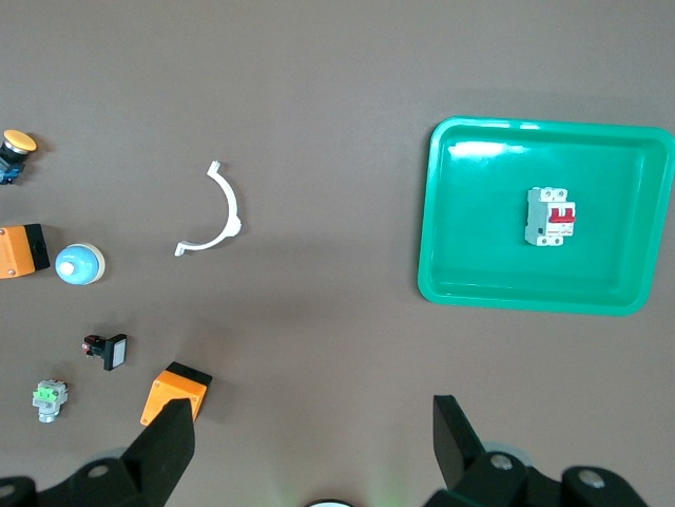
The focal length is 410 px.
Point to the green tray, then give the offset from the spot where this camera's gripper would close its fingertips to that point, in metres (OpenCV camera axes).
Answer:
(475,242), offset (0.212, -0.079, 0.443)

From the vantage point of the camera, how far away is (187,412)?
0.476ft

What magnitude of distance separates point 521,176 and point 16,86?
0.747m

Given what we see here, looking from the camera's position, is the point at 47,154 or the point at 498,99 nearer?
the point at 498,99

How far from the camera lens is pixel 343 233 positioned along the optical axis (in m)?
0.611

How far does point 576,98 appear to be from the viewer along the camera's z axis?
0.564m

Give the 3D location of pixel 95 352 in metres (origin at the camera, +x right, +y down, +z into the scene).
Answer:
(-0.384, 0.152, 0.635)

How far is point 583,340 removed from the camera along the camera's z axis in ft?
2.051

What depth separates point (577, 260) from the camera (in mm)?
604

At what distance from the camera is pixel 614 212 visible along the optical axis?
590mm

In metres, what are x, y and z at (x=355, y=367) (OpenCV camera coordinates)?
(0.025, 0.178, 0.649)

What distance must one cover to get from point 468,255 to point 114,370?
23.56 inches

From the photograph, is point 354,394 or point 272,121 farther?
point 354,394

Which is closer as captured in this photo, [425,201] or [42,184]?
[425,201]

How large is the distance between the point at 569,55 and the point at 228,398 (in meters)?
0.721

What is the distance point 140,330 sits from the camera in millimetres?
653

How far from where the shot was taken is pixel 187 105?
1.924 ft

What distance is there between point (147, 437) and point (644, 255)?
2.213 ft
